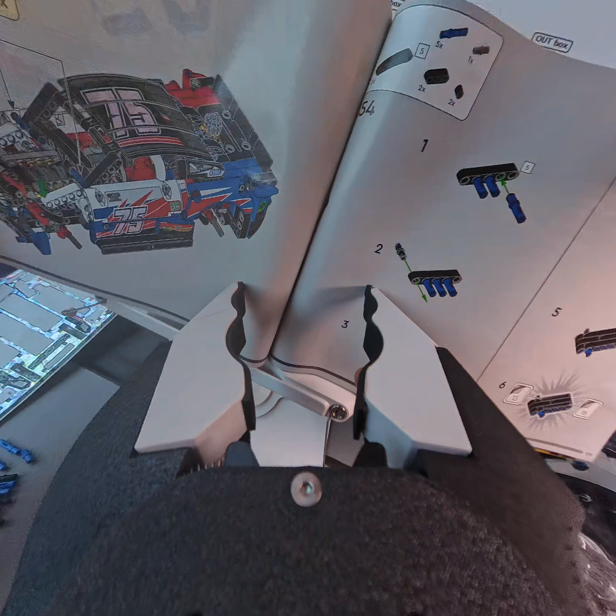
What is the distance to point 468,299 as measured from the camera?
0.439 feet

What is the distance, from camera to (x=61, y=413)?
0.28m

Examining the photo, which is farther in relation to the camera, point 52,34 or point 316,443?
point 316,443

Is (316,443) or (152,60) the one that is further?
(316,443)

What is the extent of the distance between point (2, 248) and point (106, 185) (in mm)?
95

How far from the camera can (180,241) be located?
0.479 ft

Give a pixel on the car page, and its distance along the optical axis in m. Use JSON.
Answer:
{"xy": [133, 166], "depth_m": 0.135}

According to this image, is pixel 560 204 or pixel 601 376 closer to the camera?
pixel 560 204

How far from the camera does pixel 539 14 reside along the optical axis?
4.28 inches

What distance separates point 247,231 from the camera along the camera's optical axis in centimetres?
13.6

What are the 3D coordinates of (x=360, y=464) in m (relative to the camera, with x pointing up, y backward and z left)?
(-0.037, -0.061, -0.012)

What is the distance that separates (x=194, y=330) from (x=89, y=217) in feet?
0.39

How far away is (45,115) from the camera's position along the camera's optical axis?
5.11 inches

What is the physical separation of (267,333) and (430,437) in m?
0.11

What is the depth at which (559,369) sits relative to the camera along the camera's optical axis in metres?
0.14

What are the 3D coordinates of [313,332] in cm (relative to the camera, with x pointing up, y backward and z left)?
(-1.4, -15.2, -0.3)

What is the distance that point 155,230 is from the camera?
0.15 meters

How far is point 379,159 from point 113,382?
14.26 inches
